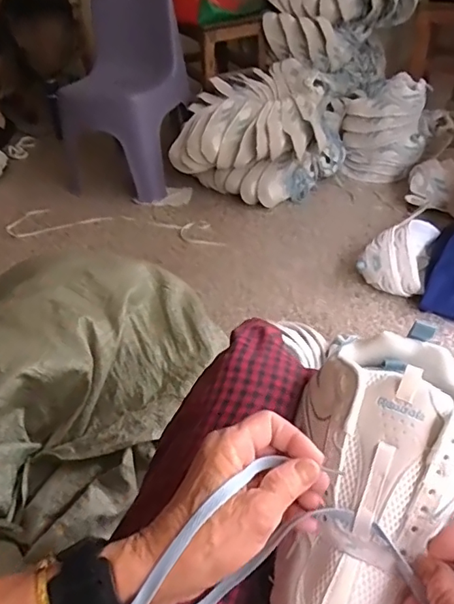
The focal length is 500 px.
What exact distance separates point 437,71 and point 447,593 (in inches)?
70.90

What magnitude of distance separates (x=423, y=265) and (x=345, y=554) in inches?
38.94

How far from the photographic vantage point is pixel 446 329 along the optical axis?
1081mm

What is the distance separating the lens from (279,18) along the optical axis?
5.183 ft

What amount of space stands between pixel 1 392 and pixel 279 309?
66.6 centimetres

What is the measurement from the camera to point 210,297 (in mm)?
1196

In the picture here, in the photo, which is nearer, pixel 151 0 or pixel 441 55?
pixel 151 0

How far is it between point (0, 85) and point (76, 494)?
6.592 ft

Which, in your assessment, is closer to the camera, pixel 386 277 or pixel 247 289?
pixel 386 277

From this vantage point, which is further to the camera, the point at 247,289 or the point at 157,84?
the point at 157,84

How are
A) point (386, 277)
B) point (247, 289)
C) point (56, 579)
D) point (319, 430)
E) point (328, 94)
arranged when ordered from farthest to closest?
1. point (328, 94)
2. point (247, 289)
3. point (386, 277)
4. point (319, 430)
5. point (56, 579)

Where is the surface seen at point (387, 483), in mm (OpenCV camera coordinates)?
(103, 117, 325)

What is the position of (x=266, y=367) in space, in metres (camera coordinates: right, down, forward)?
(0.033, 0.055, 0.423)

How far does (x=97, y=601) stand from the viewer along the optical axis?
0.270m

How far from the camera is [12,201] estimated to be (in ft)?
5.389

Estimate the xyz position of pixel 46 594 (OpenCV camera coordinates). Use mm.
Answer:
(-99, 160, 273)

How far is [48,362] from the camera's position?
0.696 metres

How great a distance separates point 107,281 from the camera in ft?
2.742

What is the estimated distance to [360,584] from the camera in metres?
0.307

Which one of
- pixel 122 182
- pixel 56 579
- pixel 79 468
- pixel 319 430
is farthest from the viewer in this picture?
pixel 122 182

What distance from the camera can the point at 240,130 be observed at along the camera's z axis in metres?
1.410

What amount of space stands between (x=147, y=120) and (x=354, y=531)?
140.6 cm

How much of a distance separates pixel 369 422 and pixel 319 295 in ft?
2.853
